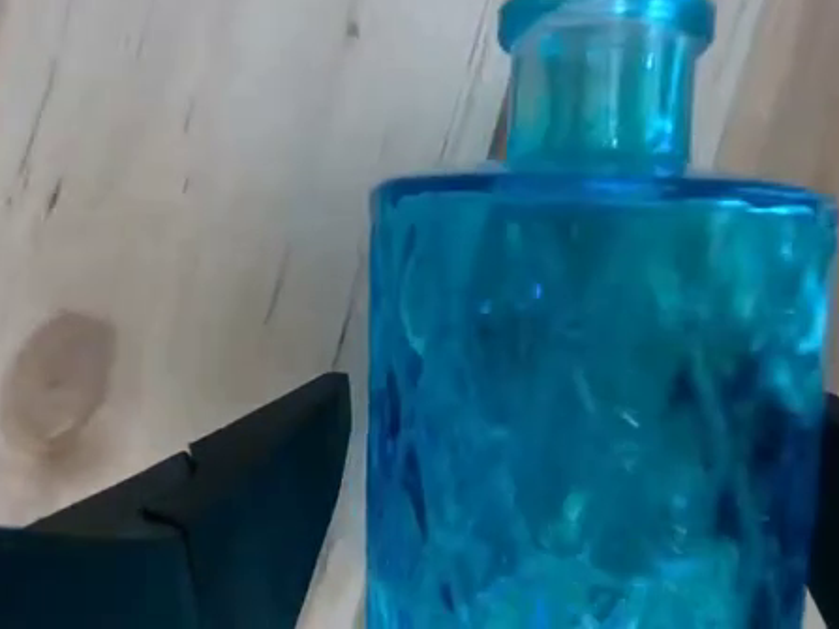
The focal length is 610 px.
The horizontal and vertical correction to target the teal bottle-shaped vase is 0.1 in right and 1.3 in up.
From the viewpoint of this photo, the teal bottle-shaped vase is 2.7 in away.
